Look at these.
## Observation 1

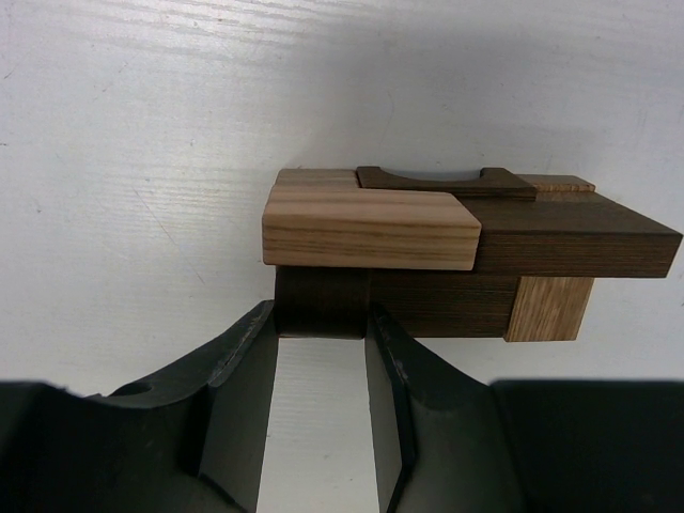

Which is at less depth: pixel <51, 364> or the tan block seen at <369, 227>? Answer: The tan block seen at <369, 227>, it seems.
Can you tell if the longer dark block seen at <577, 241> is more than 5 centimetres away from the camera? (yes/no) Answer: yes
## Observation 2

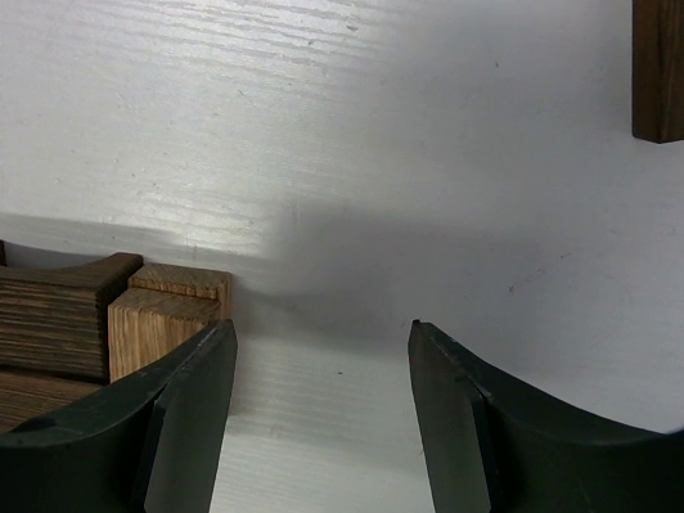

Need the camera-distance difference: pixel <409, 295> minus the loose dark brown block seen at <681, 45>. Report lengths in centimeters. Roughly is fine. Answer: It's 4 centimetres deeper.
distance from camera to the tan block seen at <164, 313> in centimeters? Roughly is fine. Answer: Approximately 14 centimetres.
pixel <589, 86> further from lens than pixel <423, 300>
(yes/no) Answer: no
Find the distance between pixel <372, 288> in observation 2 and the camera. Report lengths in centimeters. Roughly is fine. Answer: About 16 centimetres.
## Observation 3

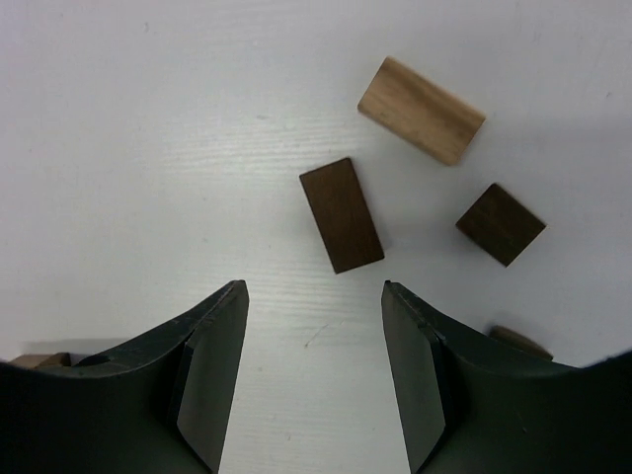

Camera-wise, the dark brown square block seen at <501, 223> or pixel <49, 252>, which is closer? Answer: The dark brown square block seen at <501, 223> is closer to the camera.
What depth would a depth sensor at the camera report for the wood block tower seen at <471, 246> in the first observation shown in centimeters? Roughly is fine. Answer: Around 11 centimetres.
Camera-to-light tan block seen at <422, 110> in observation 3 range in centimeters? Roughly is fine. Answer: I'd say 20 centimetres.
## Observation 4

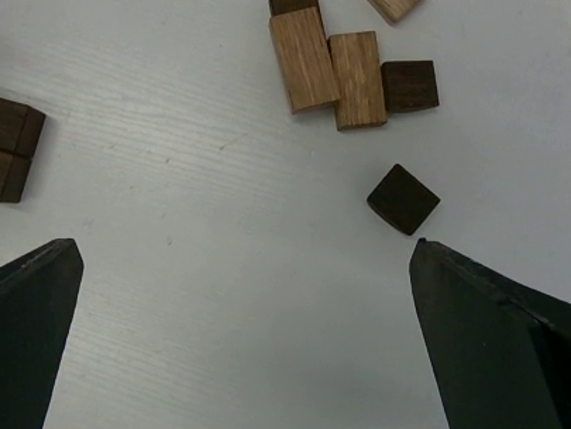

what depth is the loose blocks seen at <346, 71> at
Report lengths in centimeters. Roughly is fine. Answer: The loose blocks seen at <346, 71> sit about 34 centimetres away.
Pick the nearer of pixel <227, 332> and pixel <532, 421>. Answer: Should be pixel <532, 421>.
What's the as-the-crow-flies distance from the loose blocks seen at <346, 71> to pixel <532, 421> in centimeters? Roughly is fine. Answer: Estimated: 28 centimetres.
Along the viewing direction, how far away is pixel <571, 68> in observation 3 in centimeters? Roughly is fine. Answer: I'd estimate 20 centimetres.
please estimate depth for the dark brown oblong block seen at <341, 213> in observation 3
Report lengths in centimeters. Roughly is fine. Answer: The camera is 21 centimetres from the dark brown oblong block seen at <341, 213> in observation 3.
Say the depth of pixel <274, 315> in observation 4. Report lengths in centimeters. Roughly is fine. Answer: Depth: 36 centimetres.
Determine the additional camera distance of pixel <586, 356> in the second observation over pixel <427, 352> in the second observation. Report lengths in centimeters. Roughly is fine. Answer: It's 4 centimetres deeper.
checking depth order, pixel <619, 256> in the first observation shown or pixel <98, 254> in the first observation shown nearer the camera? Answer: Closer: pixel <619, 256> in the first observation shown
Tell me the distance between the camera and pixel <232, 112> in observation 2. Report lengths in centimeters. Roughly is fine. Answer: Close to 15 centimetres.
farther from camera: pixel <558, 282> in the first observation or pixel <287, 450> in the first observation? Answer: It would be pixel <287, 450> in the first observation.
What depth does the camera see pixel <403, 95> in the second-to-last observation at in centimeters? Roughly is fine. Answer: It's about 20 centimetres away.
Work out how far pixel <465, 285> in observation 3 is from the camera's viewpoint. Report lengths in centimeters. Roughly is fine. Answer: 22 centimetres from the camera.
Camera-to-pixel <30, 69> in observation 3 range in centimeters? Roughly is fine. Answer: About 24 centimetres.
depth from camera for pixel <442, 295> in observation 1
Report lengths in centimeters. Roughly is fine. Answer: 16 centimetres or so.
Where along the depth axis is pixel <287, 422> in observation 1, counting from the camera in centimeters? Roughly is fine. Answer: 22 centimetres, roughly.
